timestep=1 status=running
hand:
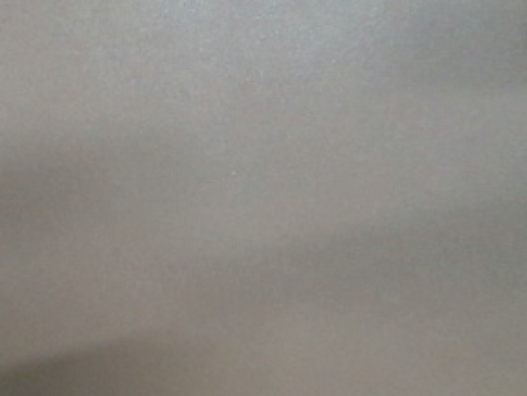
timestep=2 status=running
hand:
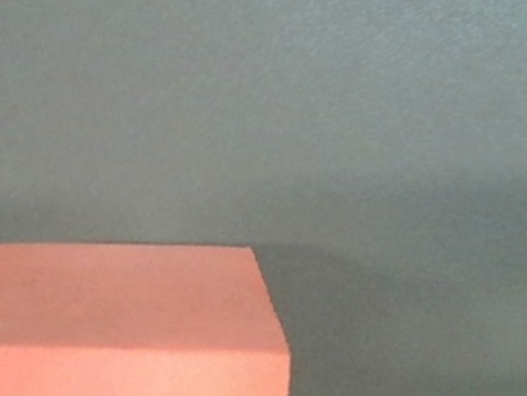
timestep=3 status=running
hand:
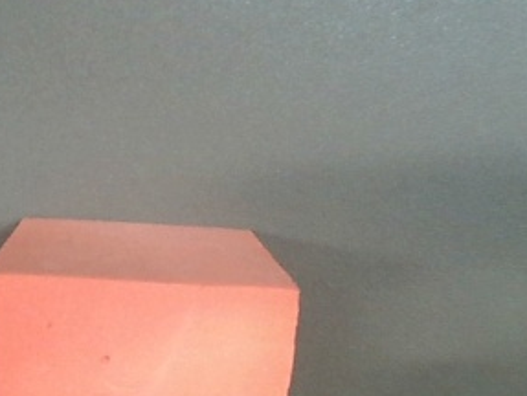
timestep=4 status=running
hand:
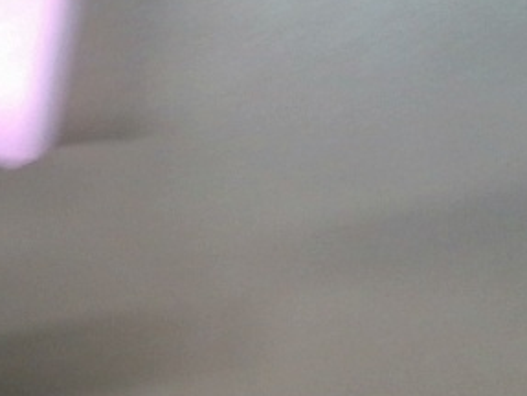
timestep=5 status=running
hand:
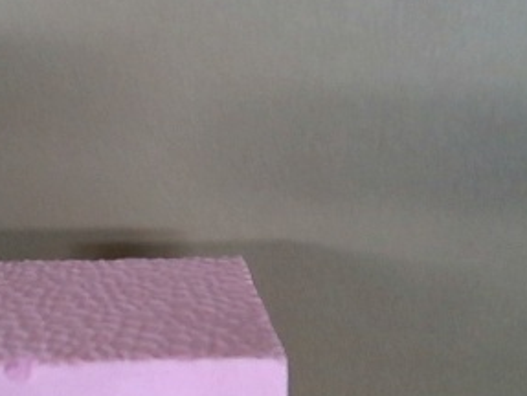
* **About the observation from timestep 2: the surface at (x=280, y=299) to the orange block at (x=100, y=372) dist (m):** 0.10
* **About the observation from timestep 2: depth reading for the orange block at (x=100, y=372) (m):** 0.12
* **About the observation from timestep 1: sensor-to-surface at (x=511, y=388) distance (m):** 0.31
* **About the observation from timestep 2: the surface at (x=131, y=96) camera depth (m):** 0.19
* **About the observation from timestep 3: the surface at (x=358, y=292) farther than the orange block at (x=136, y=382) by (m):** 0.07
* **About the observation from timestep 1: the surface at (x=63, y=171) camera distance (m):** 0.25
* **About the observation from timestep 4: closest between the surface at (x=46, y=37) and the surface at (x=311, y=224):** surface at (x=46, y=37)
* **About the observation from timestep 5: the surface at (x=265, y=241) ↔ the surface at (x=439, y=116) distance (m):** 0.06
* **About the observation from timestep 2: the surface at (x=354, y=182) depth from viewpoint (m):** 0.21
